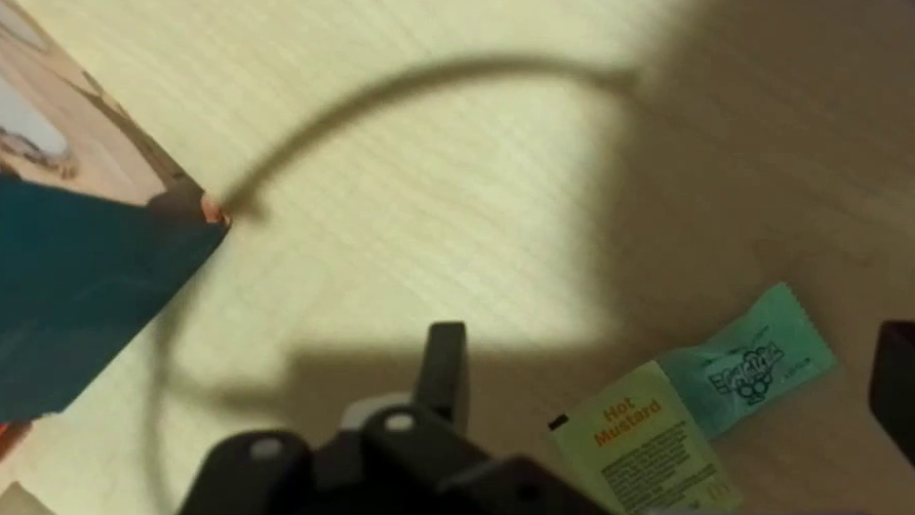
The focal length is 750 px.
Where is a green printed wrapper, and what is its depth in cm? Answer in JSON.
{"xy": [751, 363], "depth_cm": 27.3}
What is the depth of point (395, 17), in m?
0.312
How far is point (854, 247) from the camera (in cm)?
28.2
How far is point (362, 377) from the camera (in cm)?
30.0
